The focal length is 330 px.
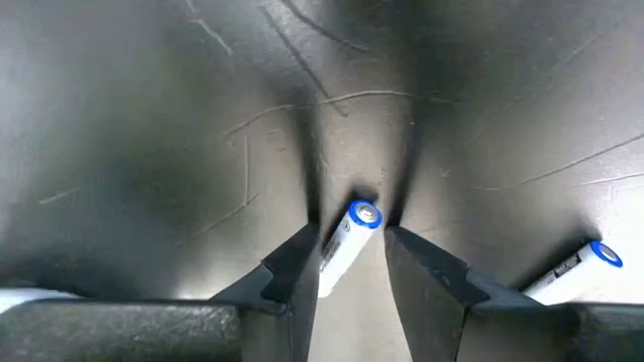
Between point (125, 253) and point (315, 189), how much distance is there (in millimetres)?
88

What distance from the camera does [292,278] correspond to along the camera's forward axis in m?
0.07

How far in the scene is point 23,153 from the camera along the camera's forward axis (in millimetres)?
102

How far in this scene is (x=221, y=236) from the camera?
0.12m

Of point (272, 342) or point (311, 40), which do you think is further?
point (311, 40)

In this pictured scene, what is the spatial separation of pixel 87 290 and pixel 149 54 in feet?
0.43

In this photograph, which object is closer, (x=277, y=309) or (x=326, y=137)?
(x=277, y=309)

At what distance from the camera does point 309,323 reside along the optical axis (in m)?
0.08

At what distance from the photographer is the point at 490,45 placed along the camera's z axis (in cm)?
7.3

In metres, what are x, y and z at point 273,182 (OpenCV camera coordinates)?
(-0.016, -0.001, 0.103)

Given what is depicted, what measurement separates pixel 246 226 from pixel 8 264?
0.12 meters

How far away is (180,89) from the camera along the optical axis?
0.09 meters

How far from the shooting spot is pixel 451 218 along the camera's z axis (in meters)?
0.11

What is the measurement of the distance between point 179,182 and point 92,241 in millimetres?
57

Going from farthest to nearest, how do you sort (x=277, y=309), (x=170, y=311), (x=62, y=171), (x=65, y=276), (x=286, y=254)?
(x=65, y=276) → (x=62, y=171) → (x=286, y=254) → (x=277, y=309) → (x=170, y=311)

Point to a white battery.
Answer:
[345,238]

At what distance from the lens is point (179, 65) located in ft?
0.27

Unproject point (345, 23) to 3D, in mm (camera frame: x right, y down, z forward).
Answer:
(5, -36, 72)
